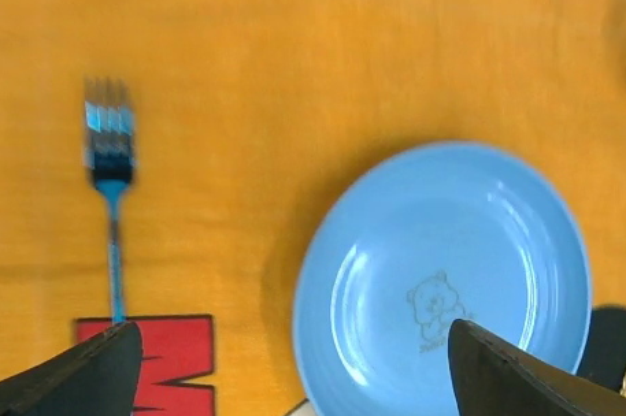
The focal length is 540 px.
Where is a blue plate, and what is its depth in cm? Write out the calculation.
Pixel: (451, 231)
Edges: (319, 414), (554, 192)
Size in the image = √((554 - 319)² + (414 - 192)²) = 323 px
Real size ≈ 19.8 cm
Distance = focal length · real size / size in the image = 540 · 19.8 / 323 = 33.1 cm
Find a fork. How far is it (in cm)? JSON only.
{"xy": [110, 117], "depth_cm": 27.9}
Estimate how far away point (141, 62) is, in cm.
28.1
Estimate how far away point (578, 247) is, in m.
0.338
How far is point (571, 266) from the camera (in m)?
0.344
